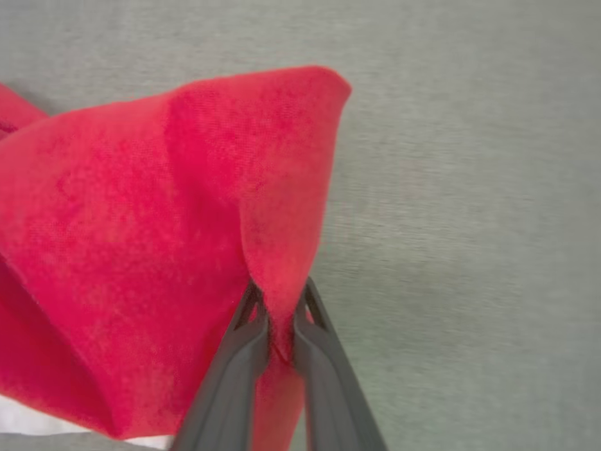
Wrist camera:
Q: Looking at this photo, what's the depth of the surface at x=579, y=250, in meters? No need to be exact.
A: 0.19 m
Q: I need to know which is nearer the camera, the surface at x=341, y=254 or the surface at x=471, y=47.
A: the surface at x=341, y=254
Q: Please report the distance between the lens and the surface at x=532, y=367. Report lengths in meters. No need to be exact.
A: 0.17 m
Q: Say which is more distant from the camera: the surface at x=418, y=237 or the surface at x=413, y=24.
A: the surface at x=413, y=24
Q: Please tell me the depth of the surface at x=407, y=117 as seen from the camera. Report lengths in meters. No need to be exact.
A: 0.20 m
